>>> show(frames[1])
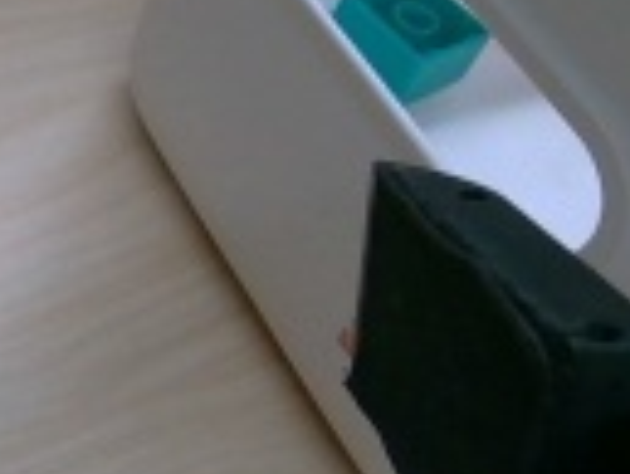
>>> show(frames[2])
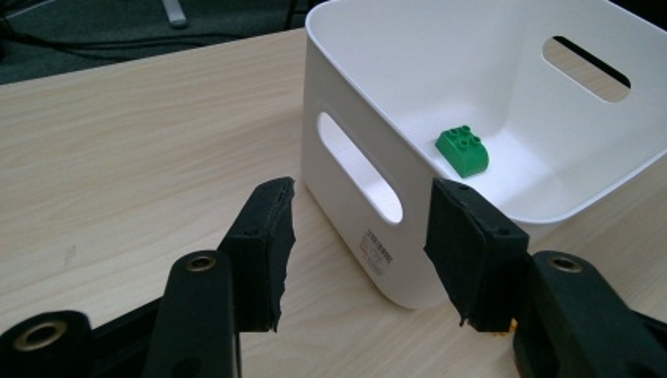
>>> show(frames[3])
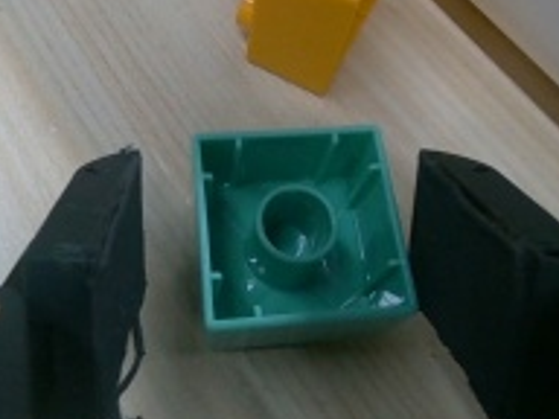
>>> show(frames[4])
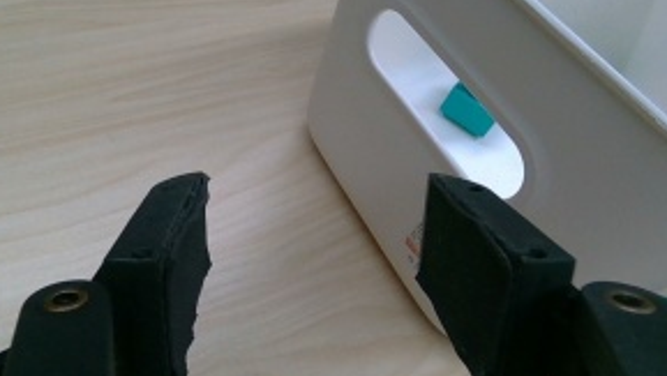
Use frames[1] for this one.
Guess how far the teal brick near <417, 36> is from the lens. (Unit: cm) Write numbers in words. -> Thirty-one centimetres
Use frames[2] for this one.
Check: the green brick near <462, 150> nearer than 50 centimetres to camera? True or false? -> True
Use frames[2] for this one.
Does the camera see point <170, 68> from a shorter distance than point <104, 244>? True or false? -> False
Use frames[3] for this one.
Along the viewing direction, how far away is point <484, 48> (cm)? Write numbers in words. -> Fifteen centimetres
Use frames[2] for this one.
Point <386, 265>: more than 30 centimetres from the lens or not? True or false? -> False
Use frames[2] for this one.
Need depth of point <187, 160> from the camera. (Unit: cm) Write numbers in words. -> Thirty-one centimetres
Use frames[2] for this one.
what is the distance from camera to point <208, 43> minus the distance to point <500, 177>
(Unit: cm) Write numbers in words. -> One hundred eighteen centimetres
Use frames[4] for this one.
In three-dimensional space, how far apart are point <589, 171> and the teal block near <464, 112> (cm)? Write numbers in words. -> Seventeen centimetres
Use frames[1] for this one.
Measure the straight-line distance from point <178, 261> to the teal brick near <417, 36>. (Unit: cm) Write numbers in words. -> Ten centimetres
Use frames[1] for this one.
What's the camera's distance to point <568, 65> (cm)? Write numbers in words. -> Seventeen centimetres
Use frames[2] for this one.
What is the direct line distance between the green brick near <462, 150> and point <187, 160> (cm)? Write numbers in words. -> Twenty-six centimetres
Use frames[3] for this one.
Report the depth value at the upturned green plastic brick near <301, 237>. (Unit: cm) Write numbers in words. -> Ten centimetres
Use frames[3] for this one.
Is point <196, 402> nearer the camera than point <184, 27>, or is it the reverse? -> Point <196, 402>
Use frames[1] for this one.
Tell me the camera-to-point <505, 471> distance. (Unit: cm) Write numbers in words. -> Nine centimetres
